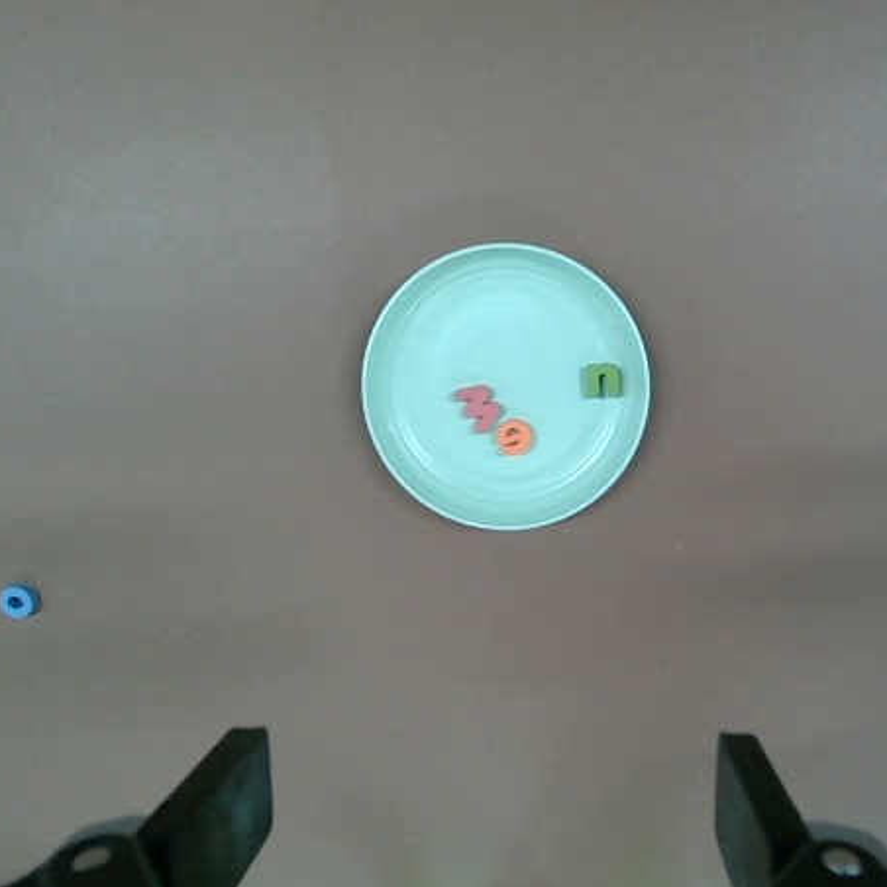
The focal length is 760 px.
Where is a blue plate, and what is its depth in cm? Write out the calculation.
Pixel: (509, 318)
Edge pixels: (364, 386), (648, 386)
Span in pixels = 648 - 364 = 284 px
Actual span ≈ 19.6 cm
Depth = focal length * actual span / span in pixels = 760 * 19.6 / 284 = 52.5 cm
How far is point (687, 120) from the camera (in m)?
0.509
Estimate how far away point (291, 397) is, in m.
0.547
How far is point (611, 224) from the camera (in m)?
0.523
